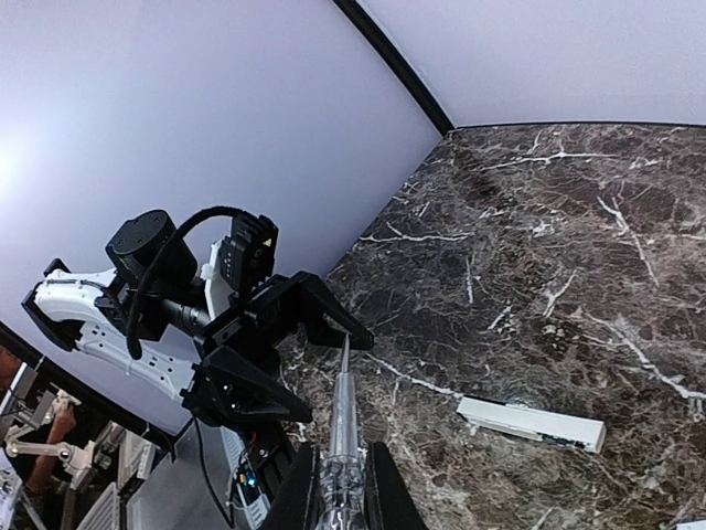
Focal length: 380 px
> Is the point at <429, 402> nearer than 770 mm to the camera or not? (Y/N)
Y
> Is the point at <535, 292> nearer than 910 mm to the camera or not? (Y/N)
Y
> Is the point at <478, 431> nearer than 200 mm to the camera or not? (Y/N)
N
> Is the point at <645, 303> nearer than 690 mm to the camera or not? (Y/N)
Y
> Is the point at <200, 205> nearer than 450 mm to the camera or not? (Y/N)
N
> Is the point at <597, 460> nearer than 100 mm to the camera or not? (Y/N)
N
